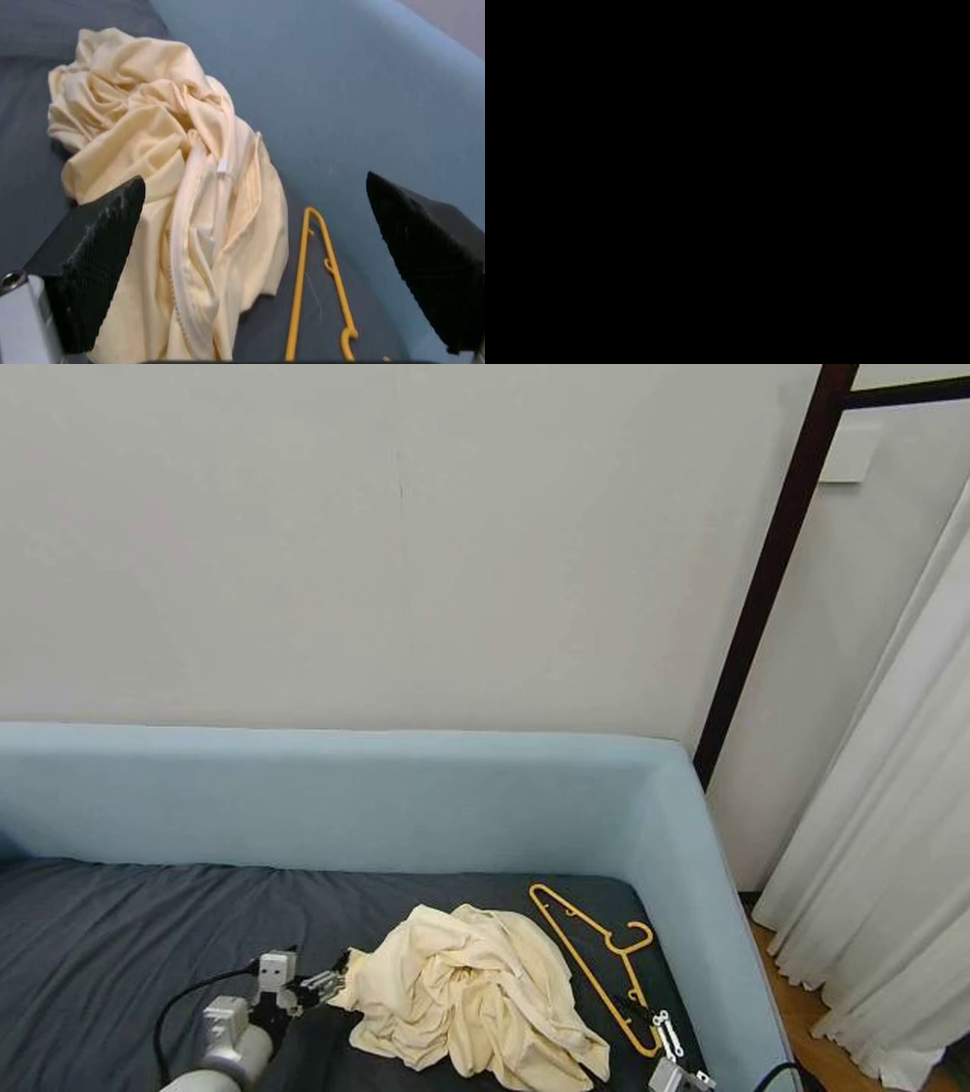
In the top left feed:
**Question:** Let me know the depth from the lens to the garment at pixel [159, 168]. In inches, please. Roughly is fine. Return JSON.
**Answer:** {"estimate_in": 11}

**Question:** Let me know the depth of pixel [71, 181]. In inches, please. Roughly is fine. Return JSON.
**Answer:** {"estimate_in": 11}

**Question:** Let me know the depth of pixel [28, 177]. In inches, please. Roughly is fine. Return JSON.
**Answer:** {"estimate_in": 12}

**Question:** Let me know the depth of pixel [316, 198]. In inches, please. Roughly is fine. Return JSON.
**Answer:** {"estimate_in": 25}

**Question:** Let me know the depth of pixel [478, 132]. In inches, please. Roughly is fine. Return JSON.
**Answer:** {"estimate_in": 18}

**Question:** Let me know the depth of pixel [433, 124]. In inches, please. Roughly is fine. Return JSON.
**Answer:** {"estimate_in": 20}

